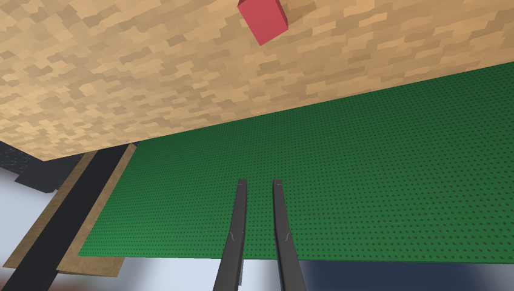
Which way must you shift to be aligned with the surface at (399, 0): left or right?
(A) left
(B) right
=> B
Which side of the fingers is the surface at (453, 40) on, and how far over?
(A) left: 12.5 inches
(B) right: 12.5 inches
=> B
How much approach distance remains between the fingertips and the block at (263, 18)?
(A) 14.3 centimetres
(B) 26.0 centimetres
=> B
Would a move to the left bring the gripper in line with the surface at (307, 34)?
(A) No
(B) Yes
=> A
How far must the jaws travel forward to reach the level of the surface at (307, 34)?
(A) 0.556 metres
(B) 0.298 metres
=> B
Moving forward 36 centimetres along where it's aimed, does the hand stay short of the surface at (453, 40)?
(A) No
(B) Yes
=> A
